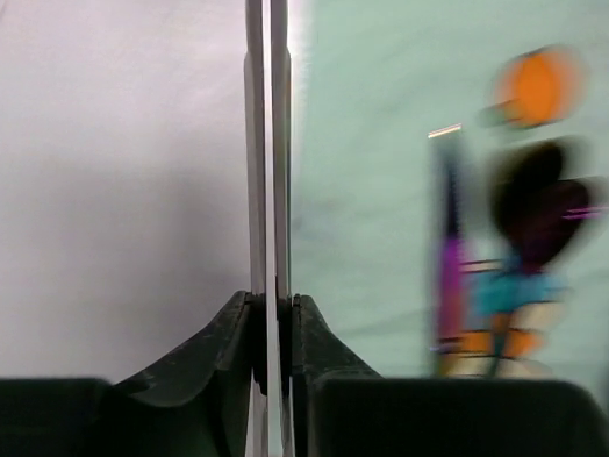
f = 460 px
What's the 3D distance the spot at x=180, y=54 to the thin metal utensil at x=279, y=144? 6 centimeters
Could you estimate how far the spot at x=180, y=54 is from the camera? 19 centimeters
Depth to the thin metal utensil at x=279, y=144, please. 21 centimeters
